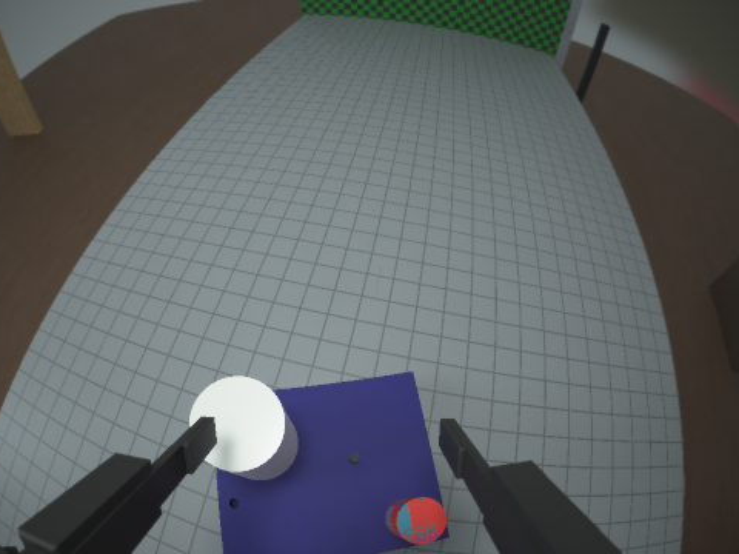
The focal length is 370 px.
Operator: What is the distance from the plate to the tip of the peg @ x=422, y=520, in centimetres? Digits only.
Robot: 5.3
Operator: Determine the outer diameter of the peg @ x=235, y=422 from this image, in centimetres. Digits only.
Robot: 5.2
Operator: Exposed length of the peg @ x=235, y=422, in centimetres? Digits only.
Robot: 6.3
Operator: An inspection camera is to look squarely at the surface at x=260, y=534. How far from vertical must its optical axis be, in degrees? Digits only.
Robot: 0
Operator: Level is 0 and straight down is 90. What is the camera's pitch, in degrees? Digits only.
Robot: 55
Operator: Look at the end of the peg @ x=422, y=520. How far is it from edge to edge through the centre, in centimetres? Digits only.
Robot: 2.6
